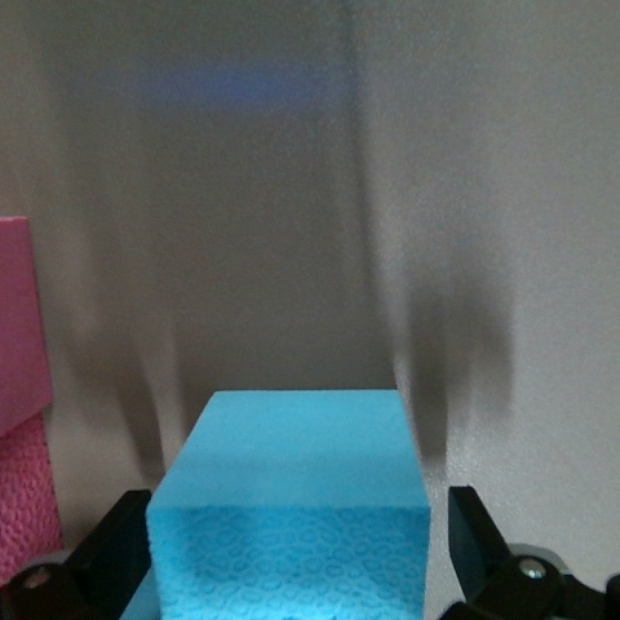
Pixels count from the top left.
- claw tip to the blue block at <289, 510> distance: 6.2 centimetres
